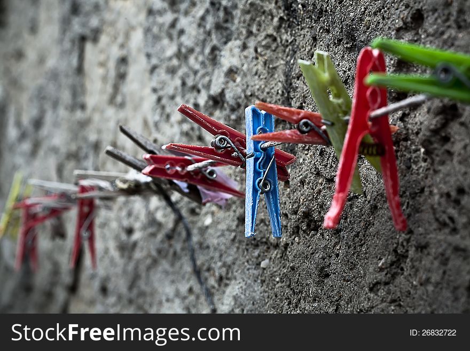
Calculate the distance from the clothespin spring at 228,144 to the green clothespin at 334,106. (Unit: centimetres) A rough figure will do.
7 cm.
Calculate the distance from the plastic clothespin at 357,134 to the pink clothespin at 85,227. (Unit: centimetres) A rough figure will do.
35 cm.
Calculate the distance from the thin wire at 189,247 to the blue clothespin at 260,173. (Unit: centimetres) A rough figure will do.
23 cm.
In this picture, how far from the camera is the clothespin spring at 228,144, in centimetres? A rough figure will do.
46 cm.
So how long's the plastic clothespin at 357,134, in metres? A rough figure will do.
0.08 m.
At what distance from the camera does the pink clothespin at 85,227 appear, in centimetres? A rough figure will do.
69 cm.
